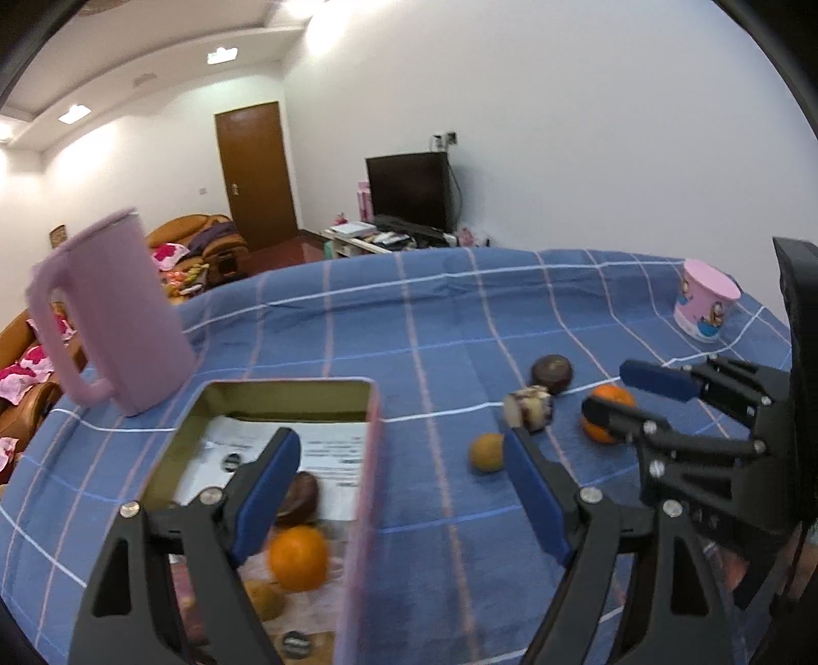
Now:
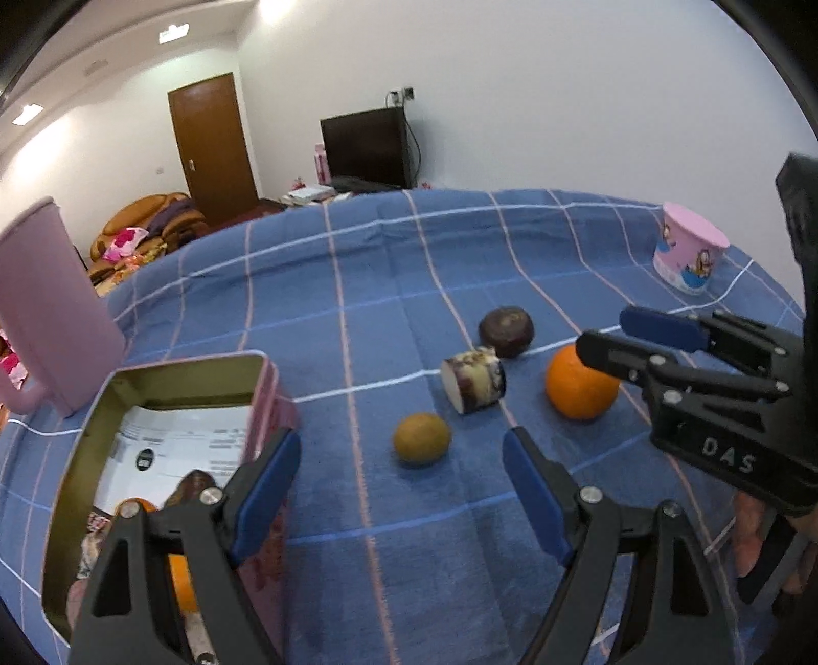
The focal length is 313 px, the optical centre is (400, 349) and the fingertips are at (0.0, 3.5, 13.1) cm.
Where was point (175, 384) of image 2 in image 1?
[266, 399]
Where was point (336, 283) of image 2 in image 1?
[409, 325]
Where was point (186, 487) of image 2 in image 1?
[295, 487]
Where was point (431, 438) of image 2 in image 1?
[498, 452]
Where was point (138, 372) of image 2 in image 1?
[230, 385]
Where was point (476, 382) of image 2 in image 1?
[533, 412]
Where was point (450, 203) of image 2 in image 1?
[504, 261]
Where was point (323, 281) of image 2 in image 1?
[397, 323]
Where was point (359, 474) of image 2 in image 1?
[441, 479]
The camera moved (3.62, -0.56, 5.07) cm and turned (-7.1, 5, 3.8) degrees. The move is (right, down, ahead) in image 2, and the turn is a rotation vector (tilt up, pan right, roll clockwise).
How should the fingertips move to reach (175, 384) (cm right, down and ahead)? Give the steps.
Match in image 1: (266, 399)
Lens distortion: too large to triangulate
Depth ≈ 17.4 cm
Right of the camera ≈ -15.6 cm
Down from the camera ≈ 2.4 cm
From the fingertips = (right, down, depth) - fingertips = (-15.6, 2.4, 17.4) - (0.0, 3.5, 13.1) = (-15.6, -1.1, 4.3) cm
Would closing now pinch that exact spot? no
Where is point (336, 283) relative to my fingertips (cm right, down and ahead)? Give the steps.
Match in image 1: (409, 325)
Lens distortion: small
Without the rotation = (409, 325) rotated by (7.1, -5, -3.8) degrees = (379, 286)
Parallax in x = 379 - 336 = 43 px
Pixels from centre = 379 - 400 = -21 px
Depth = (focal length * move right - pixels from centre * move ahead) / parallax = (313 * 3.62 - (-21) * 5.07) / 43 = (1133.06 - (-106.47)) / 43 = 1239.53 / 43 = 28.8 cm
Right of the camera ≈ -6.1 cm
Down from the camera ≈ -6.3 cm
From the fingertips = (right, down, depth) - fingertips = (-6.1, -6.3, 28.8) - (0.0, 3.5, 13.1) = (-6.1, -9.8, 15.7) cm
Would closing now pinch that exact spot? no
